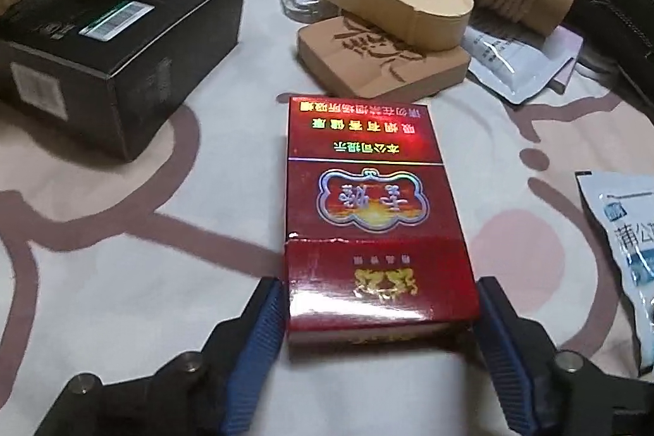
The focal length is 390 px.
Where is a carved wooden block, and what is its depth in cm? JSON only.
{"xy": [379, 64], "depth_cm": 17.6}
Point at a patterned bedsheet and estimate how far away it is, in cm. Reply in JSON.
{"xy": [62, 209], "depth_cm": 10.9}
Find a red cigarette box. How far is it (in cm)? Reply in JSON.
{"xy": [375, 221], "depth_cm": 11.5}
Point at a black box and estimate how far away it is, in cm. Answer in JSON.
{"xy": [120, 57], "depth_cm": 10.3}
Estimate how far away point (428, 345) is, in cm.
11.6
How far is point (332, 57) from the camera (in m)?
0.174
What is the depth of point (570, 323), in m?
0.127
